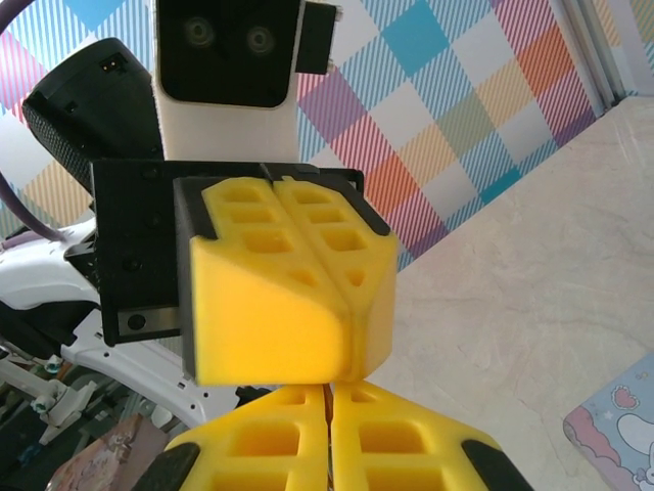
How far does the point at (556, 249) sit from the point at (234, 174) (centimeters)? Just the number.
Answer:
53.1
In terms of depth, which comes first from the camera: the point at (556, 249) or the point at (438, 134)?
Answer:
point at (556, 249)
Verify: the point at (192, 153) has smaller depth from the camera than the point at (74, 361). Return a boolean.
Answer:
true
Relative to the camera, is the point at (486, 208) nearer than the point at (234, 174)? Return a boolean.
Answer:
false
